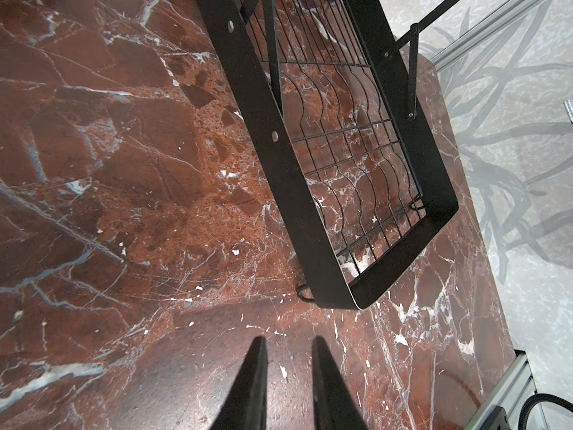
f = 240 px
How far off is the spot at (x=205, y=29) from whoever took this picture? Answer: Approximately 0.261 meters.
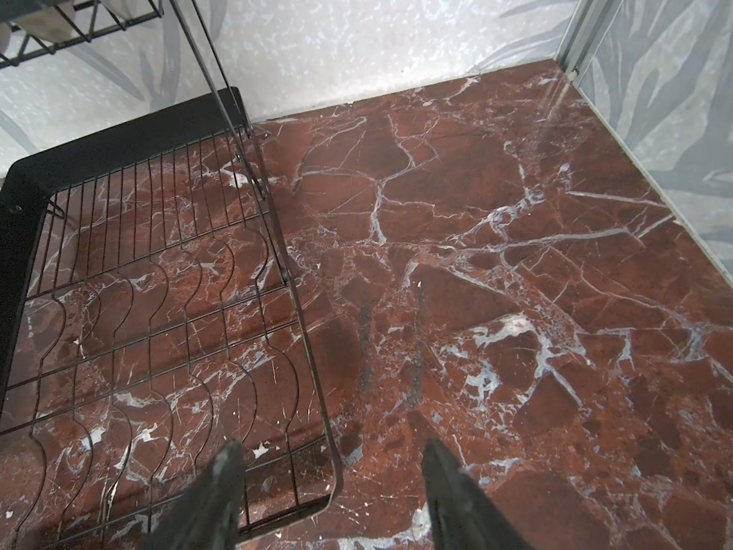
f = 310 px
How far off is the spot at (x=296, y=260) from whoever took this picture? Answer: Approximately 0.325 meters.
